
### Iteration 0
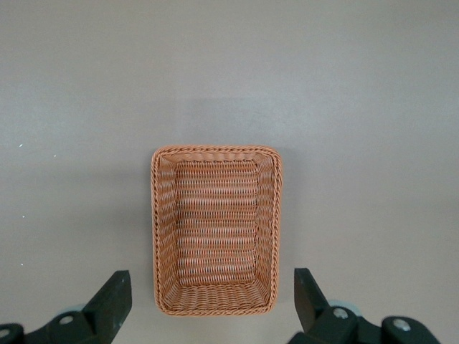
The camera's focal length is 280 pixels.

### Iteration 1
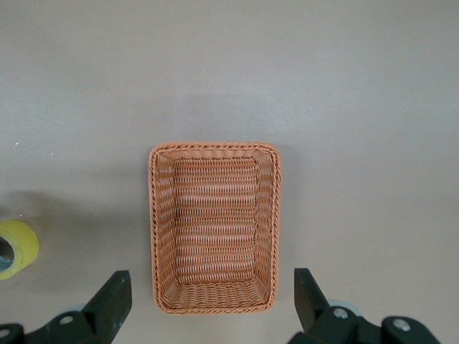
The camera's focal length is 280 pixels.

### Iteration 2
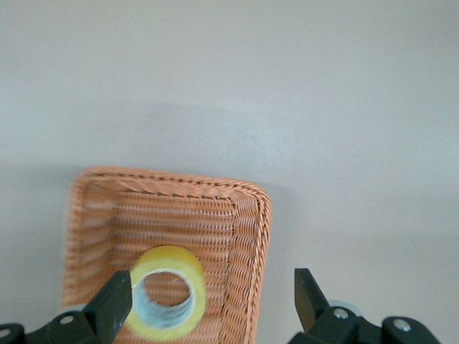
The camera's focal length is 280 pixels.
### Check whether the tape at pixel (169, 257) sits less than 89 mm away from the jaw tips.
no

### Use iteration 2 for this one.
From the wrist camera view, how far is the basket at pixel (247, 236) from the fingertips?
216 mm away.

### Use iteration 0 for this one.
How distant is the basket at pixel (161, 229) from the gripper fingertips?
About 395 mm straight-line.

